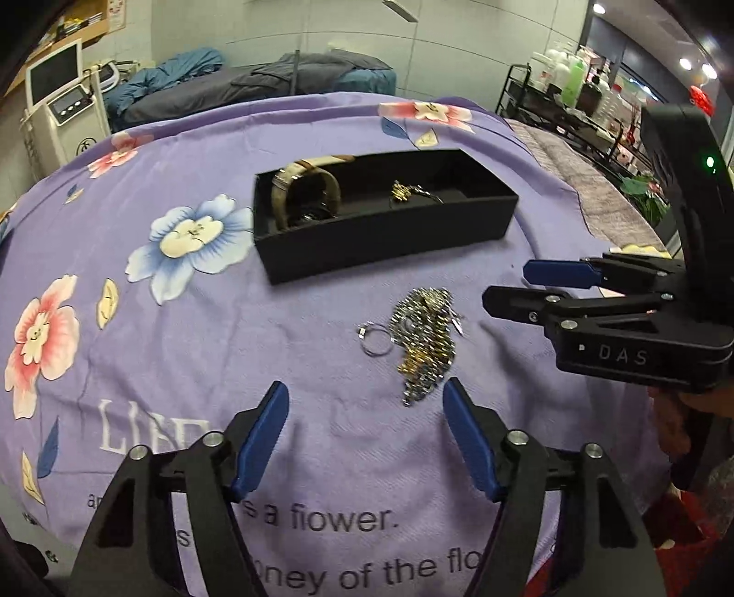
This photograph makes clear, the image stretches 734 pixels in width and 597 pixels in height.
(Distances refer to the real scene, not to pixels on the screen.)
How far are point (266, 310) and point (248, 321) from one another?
0.52 inches

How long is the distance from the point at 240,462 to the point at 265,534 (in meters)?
0.07

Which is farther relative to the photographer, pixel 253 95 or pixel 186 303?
pixel 253 95

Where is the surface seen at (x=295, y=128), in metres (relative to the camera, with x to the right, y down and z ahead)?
(-0.107, -0.274, 0.352)

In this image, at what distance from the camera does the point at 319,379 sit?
14.5cm

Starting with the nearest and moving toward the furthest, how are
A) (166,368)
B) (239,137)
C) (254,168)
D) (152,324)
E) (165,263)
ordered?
1. (166,368)
2. (152,324)
3. (165,263)
4. (254,168)
5. (239,137)

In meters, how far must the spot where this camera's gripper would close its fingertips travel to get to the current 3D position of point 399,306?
0.06

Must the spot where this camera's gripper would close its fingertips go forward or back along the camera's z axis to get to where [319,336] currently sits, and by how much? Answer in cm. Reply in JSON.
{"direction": "forward", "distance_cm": 3.0}

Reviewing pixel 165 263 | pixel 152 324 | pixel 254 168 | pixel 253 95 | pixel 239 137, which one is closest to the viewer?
pixel 152 324

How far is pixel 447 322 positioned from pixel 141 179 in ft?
1.44

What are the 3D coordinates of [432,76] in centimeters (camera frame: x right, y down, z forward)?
(31.3, -110.4, 96.2)

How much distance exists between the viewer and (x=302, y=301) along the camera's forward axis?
174mm

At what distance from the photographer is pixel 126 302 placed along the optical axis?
0.542ft

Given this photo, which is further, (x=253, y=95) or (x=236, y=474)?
(x=253, y=95)

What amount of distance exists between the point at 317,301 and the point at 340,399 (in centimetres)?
6.4

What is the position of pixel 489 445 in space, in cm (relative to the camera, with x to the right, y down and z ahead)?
(3.7, 4.1, 7.3)

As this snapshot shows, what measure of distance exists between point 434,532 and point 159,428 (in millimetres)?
150

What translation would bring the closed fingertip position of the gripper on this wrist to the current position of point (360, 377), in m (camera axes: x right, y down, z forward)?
(-0.003, 0.001, 0.016)

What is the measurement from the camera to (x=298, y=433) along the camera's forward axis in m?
0.13

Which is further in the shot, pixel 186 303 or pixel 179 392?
pixel 186 303

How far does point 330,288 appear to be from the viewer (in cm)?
18.1

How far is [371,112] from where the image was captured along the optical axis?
14.20 inches

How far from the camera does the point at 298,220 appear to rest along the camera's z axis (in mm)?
211

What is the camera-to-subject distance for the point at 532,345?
6.12 inches

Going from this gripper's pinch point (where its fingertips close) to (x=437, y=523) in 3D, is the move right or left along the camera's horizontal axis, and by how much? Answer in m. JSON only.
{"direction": "right", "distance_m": 0.033}

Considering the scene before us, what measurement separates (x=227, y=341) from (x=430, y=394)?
12.0 centimetres

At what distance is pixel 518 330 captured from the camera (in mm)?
162
